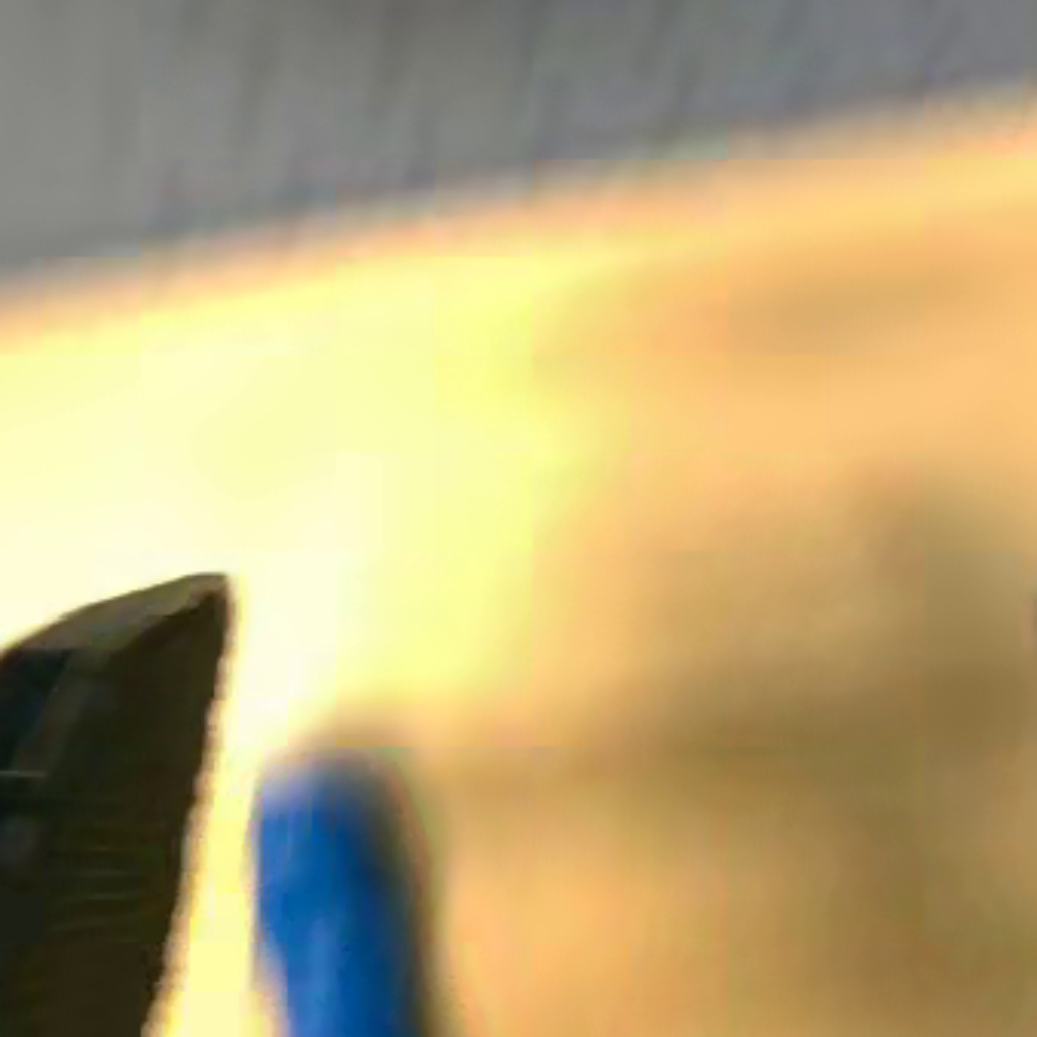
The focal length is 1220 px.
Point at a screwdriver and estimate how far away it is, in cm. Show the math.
Pixel: (344, 977)
Edge pixels: (275, 1008), (430, 987)
Apparent size = √((430 − 275)² + (1008 − 987)²) = 156 px
Real size ≈ 2.2 cm
Depth = focal length × real size ÷ apparent size = 1220 × 2.2 ÷ 156 = 17.2 cm
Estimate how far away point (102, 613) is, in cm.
8.7
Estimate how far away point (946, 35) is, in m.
0.233
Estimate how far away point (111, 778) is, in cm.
7.4
